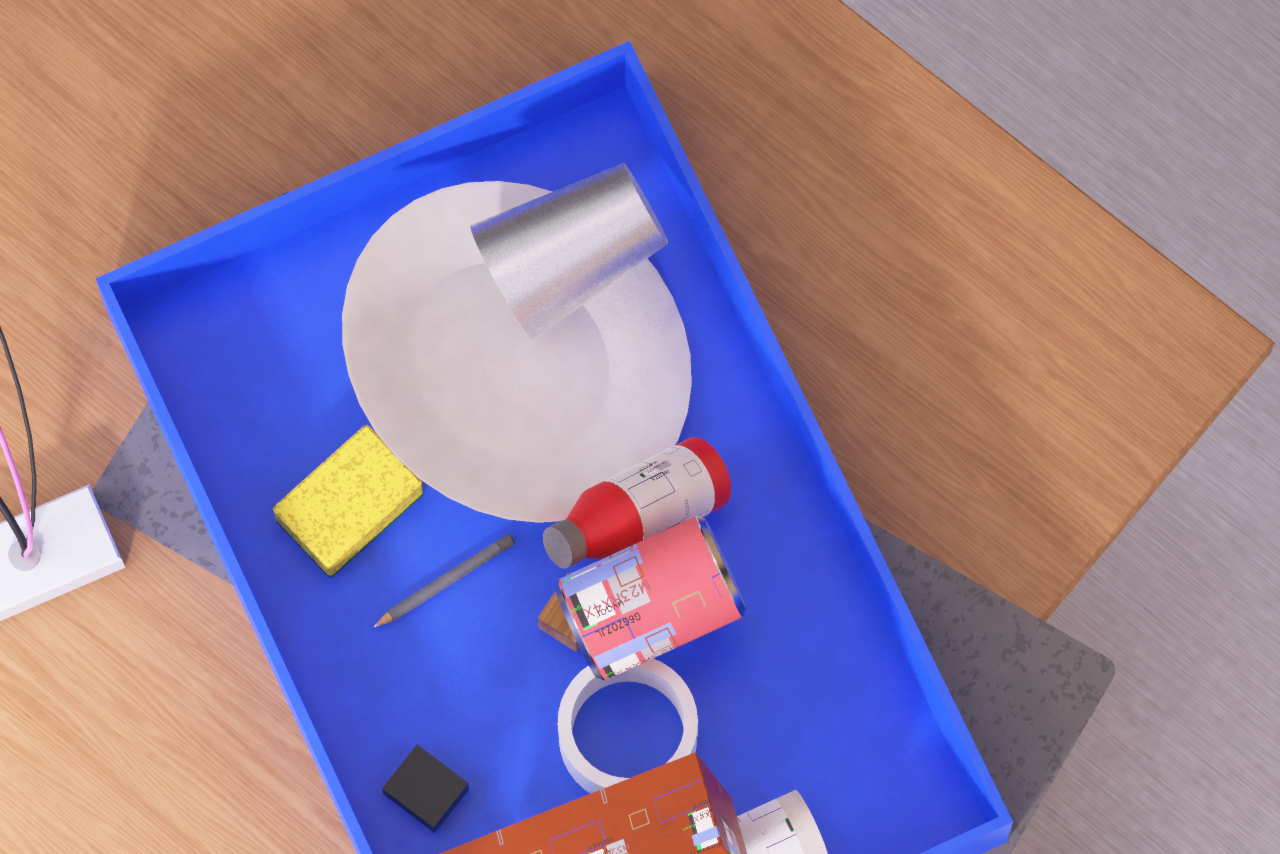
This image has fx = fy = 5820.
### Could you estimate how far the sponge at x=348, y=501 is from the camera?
roughly 3.94m

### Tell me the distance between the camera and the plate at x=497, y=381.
roughly 3.96m

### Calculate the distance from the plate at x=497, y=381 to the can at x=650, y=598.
roughly 0.22m

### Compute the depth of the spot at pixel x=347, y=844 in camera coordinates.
roughly 3.92m

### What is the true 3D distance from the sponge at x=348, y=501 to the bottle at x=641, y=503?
roughly 0.21m

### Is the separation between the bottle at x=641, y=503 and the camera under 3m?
no

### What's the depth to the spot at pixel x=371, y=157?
roughly 3.97m

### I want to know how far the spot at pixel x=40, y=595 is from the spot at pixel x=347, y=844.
roughly 0.27m

